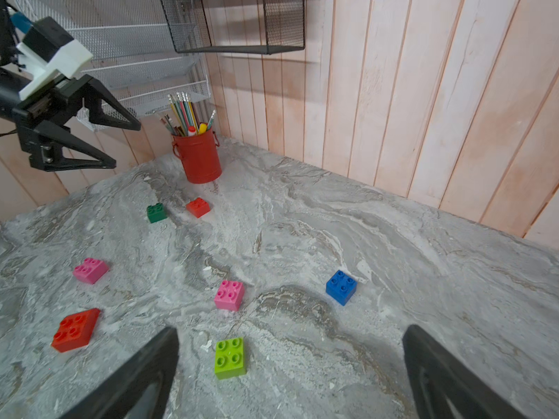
[request] Would moving the gripper 400 mm in its pointing direction leave it still before the pink brick at pixel x=230, y=291? Answer in JSON.
[reply] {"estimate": false}
[request] I need the approach-axis distance from the fingertips to the blue brick at pixel x=342, y=285. (in millimetres) Roughly is fine. Answer in JSON.
[reply] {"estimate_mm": 188}
[request] How far should you strafe to line up with the pink brick at pixel x=230, y=291? (in millimetres) Roughly is fine. Answer in JSON. Count right as positive.
[reply] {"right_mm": -93}
[request] Is the red lego brick at pixel x=76, y=326 positioned less than 300 mm from the arm's fingertips? Answer in JSON.
[reply] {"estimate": false}
[request] Sideways adjustment for the blue brick at pixel x=342, y=285? (in millimetres) Roughly is fine. Answer in JSON. Positive means right.
[reply] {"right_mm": 67}
